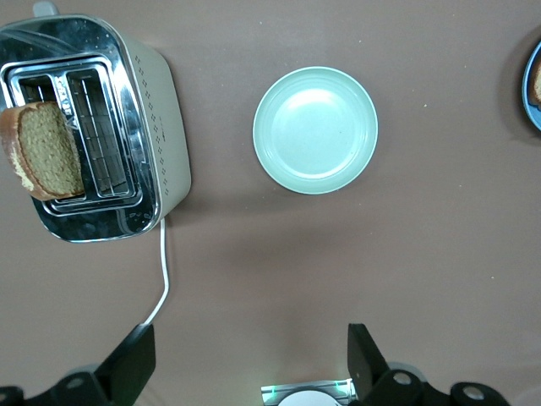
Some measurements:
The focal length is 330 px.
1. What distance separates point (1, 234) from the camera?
about 23.1 inches
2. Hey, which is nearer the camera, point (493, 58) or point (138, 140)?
point (138, 140)
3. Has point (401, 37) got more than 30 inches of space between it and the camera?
no
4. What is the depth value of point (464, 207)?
about 22.8 inches
